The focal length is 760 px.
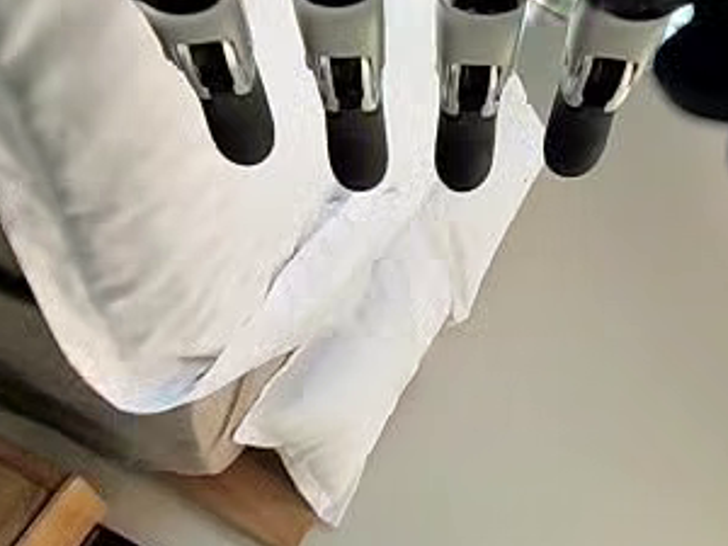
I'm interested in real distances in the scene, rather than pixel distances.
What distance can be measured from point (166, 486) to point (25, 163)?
42.28 inches

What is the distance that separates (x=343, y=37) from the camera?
141mm

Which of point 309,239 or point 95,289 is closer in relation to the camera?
point 95,289

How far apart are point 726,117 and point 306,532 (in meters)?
1.435

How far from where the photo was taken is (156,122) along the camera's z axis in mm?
489

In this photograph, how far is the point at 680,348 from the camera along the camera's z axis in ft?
5.383

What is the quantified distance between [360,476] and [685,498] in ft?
2.274

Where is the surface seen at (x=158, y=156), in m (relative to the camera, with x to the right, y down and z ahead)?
(-0.126, -0.071, 0.508)

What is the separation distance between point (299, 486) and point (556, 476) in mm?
522

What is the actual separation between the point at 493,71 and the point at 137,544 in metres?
1.413

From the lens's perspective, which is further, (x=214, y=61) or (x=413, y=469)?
(x=413, y=469)

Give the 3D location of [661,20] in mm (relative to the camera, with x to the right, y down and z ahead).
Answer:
(50, -42, 126)

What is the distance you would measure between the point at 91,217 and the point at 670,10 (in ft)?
1.522

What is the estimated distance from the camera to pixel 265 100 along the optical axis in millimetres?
166

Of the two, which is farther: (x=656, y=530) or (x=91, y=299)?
(x=656, y=530)

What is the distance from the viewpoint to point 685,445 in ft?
5.076

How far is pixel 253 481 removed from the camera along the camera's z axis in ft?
4.703

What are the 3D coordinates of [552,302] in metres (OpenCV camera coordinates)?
(0.422, 0.065, 1.662)

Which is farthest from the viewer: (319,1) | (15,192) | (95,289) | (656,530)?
(656,530)

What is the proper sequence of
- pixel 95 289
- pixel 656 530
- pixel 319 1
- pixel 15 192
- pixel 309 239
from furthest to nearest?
pixel 656 530 > pixel 309 239 > pixel 95 289 > pixel 15 192 > pixel 319 1

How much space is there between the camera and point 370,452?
4.886 feet

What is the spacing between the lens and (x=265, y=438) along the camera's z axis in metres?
1.295

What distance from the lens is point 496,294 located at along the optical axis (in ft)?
5.433
